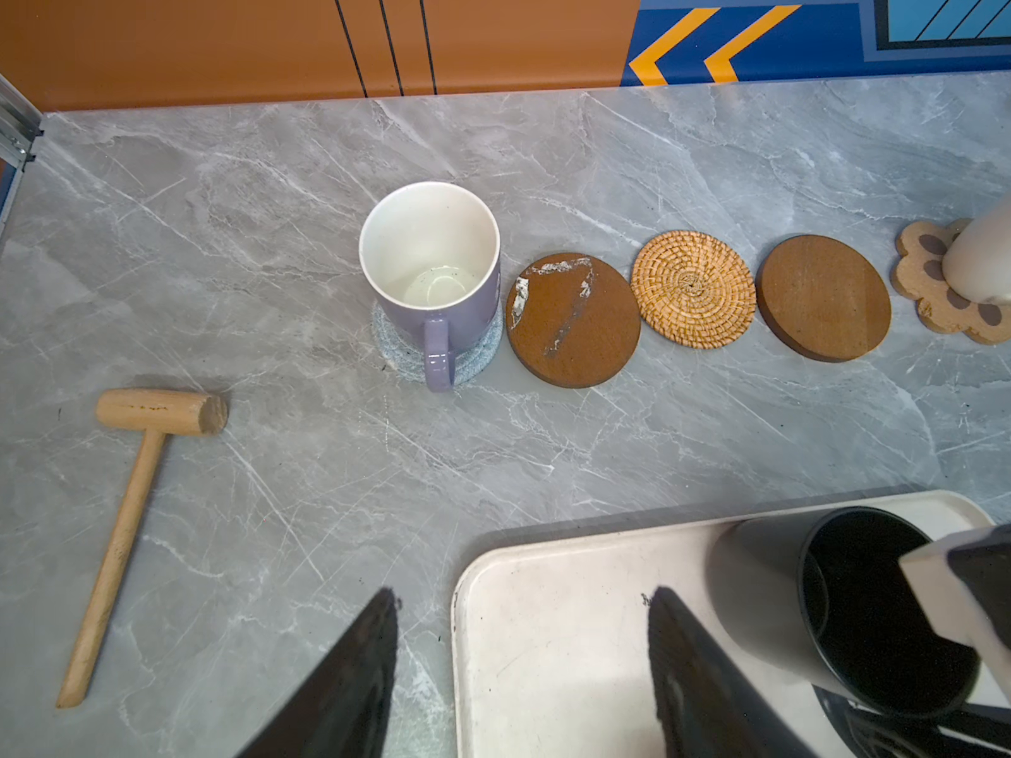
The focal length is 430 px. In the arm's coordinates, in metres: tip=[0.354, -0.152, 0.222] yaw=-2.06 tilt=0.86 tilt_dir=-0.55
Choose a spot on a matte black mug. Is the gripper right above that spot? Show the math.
Matte black mug: at (865, 611)
Spot straight below the gripper: (507, 575)
Error right in the image ≈ 0.201 m
Error up in the image ≈ -0.018 m
Image right, in the arm's axes = (cos(yaw), sin(yaw)) = (cos(-2.06), sin(-2.06)) = (-0.470, -0.883)
Image up, in the arm's axes = (-sin(yaw), cos(yaw)) = (0.883, -0.470)
Move = error right × image right + error up × image up = 0.201 × (-0.470, -0.883) + (-0.018) × (0.883, -0.470) = (-0.110, -0.169) m
Goal = tip + move = (0.354, -0.152) + (-0.110, -0.169) = (0.244, -0.321) m
Length of the move = √((-0.110)² + (-0.169)²) = 0.202 m
Lined up (within 0.02 m)? 0.202 ≥ 0.02, so no
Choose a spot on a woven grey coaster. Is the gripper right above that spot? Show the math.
Woven grey coaster: at (479, 357)
Spot straight below the gripper: (507, 575)
Error right in the image ≈ -0.024 m
Error up in the image ≈ 0.146 m
Image right, in the arm's axes = (cos(yaw), sin(yaw)) = (cos(-2.06), sin(-2.06)) = (-0.470, -0.883)
Image up, in the arm's axes = (-sin(yaw), cos(yaw)) = (0.883, -0.470)
Move = error right × image right + error up × image up = -0.024 × (-0.470, -0.883) + 0.146 × (0.883, -0.470) = (0.140, -0.047) m
Goal = tip + move = (0.354, -0.152) + (0.140, -0.047) = (0.494, -0.199) m
Length of the move = √(0.140² + (-0.047)²) = 0.148 m
Lined up (within 0.02 m)? 0.148 ≥ 0.02, so no
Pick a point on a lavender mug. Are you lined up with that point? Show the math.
Lavender mug: at (431, 276)
Spot straight below the gripper: (507, 575)
Error right in the image ≈ -0.064 m
Error up in the image ≈ 0.210 m
Image right, in the arm's axes = (cos(yaw), sin(yaw)) = (cos(-2.06), sin(-2.06)) = (-0.470, -0.883)
Image up, in the arm's axes = (-sin(yaw), cos(yaw)) = (0.883, -0.470)
Move = error right × image right + error up × image up = -0.064 × (-0.470, -0.883) + 0.210 × (0.883, -0.470) = (0.216, -0.042) m
Goal = tip + move = (0.354, -0.152) + (0.216, -0.042) = (0.570, -0.194) m
Length of the move = √(0.216² + (-0.042)²) = 0.220 m
Lined up (within 0.02 m)? 0.220 ≥ 0.02, so no
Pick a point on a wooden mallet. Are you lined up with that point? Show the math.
Wooden mallet: at (130, 511)
Spot straight below the gripper: (507, 575)
Error right in the image ≈ -0.247 m
Error up in the image ≈ 0.038 m
Image right, in the arm's axes = (cos(yaw), sin(yaw)) = (cos(-2.06), sin(-2.06)) = (-0.470, -0.883)
Image up, in the arm's axes = (-sin(yaw), cos(yaw)) = (0.883, -0.470)
Move = error right × image right + error up × image up = -0.247 × (-0.470, -0.883) + 0.038 × (0.883, -0.470) = (0.150, 0.200) m
Goal = tip + move = (0.354, -0.152) + (0.150, 0.200) = (0.504, 0.048) m
Length of the move = √(0.150² + 0.200²) = 0.250 m
Lined up (within 0.02 m)? 0.250 ≥ 0.02, so no
